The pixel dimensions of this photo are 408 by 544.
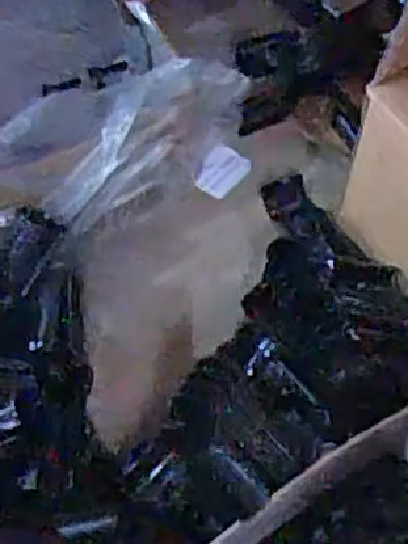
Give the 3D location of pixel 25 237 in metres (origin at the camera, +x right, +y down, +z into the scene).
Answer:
(-0.113, -0.022, 0.536)

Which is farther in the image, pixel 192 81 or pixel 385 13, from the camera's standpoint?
pixel 385 13

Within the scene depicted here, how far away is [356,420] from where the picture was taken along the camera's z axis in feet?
1.713

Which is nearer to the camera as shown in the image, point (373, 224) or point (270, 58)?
point (373, 224)

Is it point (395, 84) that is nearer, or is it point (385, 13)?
point (395, 84)

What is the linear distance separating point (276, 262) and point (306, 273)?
20 mm

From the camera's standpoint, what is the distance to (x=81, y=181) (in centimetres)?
52.7

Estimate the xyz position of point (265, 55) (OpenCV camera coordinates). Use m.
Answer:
(0.047, -0.166, 0.655)

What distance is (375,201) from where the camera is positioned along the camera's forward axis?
1.674 ft

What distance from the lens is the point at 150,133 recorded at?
53.3cm

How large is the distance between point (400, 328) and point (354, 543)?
0.141m

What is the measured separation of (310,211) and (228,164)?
0.076m

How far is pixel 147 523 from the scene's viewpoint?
1.529ft

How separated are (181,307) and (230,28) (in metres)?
0.273

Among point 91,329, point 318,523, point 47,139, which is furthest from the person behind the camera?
point 91,329

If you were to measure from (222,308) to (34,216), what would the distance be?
141 mm

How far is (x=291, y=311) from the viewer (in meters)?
0.538

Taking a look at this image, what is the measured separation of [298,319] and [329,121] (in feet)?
0.580

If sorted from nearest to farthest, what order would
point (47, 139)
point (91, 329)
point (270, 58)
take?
point (47, 139), point (91, 329), point (270, 58)

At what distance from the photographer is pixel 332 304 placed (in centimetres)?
53.4

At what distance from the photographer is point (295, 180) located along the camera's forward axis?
0.612 meters

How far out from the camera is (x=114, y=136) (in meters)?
0.525

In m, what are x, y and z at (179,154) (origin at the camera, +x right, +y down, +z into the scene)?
(-0.016, -0.076, 0.548)
